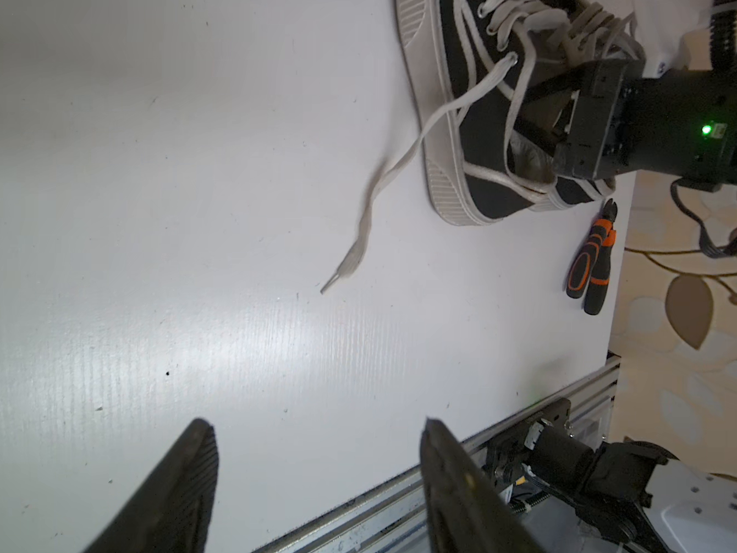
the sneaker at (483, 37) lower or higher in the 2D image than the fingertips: higher
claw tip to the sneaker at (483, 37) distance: 292 millimeters
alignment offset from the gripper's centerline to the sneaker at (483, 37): 125 millimeters right; 85 millimeters up
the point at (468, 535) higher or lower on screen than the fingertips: lower
